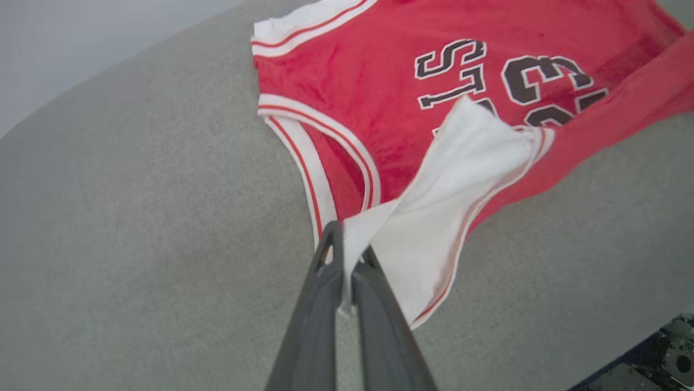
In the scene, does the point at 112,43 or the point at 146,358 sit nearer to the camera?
the point at 146,358

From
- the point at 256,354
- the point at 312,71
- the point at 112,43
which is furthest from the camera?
the point at 112,43

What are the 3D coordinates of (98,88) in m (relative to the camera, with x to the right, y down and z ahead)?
(-0.300, -0.120, 0.313)

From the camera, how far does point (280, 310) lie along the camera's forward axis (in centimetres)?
21.8

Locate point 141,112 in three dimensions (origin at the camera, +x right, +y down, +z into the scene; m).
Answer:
(-0.225, -0.083, 0.289)

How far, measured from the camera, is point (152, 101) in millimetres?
291

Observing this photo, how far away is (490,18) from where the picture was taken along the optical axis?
0.880ft

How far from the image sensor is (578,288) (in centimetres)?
22.0

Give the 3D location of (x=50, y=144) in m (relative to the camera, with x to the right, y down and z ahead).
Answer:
(-0.346, -0.049, 0.296)

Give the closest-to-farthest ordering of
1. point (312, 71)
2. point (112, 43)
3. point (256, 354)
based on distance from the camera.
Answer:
1. point (256, 354)
2. point (312, 71)
3. point (112, 43)

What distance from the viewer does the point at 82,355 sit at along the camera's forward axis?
0.722 ft

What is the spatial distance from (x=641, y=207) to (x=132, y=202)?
1.564 feet

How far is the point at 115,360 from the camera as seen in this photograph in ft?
0.708

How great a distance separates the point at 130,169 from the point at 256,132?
135 mm

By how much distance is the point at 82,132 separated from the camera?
29.2 centimetres

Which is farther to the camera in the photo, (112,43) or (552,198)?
(112,43)

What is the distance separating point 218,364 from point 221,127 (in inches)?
8.38

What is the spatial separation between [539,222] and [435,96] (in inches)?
5.65

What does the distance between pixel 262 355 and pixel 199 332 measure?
2.18 inches

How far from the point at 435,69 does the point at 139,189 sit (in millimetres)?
308

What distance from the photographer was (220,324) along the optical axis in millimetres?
217

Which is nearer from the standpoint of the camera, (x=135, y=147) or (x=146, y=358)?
(x=146, y=358)

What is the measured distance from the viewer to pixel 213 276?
0.740 ft
